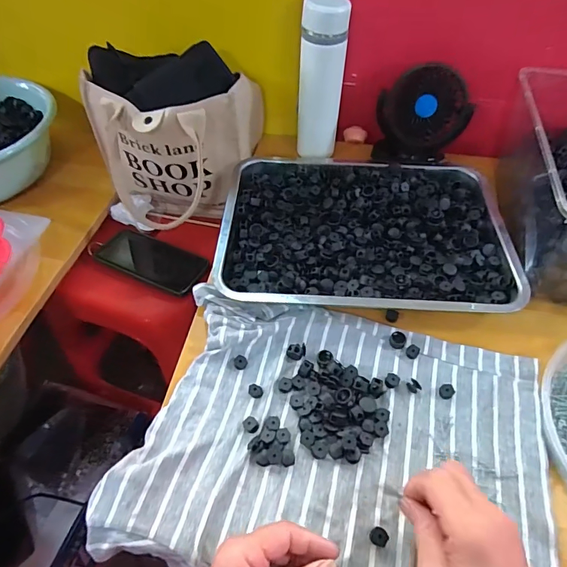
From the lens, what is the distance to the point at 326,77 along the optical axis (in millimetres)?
568

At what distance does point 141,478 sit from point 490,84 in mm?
670

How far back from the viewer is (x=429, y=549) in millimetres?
291

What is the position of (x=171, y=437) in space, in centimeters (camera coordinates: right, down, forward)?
(-10.5, 14.4, 39.4)

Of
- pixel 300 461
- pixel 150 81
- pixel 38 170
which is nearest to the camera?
pixel 300 461

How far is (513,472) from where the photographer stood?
37.4 cm

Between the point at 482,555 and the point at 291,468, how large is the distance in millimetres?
165

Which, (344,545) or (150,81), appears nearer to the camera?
(344,545)

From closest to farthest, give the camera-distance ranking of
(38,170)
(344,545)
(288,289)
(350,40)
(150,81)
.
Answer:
(344,545) < (288,289) < (150,81) < (350,40) < (38,170)

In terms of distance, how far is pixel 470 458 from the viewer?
1.254ft

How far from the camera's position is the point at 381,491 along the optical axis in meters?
0.366

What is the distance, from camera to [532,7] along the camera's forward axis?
1.772ft

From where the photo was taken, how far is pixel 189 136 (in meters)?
0.537

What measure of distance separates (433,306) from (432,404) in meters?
0.108

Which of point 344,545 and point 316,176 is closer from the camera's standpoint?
point 344,545

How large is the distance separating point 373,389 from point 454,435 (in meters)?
0.084

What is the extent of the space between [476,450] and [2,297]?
572 mm

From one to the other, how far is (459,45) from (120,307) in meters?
0.608

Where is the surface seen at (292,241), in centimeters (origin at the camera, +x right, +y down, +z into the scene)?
(1.2, -5.4, 53.1)

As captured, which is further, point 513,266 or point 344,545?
point 513,266

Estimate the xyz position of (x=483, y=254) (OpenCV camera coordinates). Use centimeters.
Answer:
(23.8, -3.5, 50.2)

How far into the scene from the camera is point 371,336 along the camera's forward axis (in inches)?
18.09

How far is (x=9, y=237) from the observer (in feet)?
1.814
